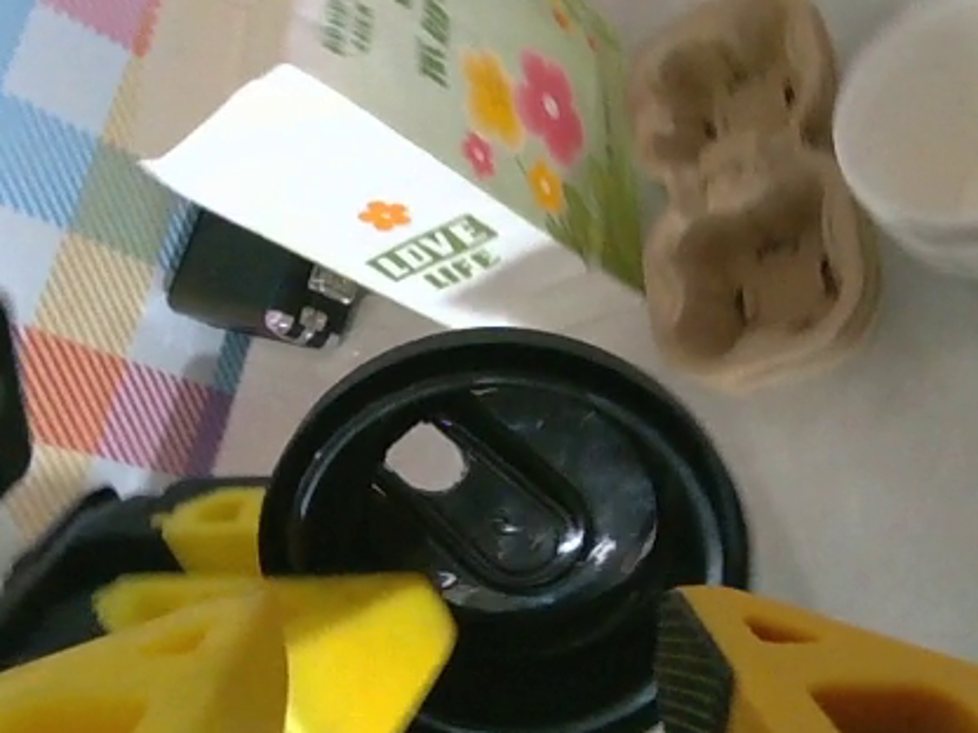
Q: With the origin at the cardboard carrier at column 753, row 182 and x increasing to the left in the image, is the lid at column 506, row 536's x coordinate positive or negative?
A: positive
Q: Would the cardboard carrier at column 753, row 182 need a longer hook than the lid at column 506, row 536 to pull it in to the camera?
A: yes
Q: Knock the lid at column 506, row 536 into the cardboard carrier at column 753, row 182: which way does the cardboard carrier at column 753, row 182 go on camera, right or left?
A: right
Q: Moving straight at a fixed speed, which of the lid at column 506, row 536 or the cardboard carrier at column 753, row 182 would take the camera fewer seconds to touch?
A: the lid
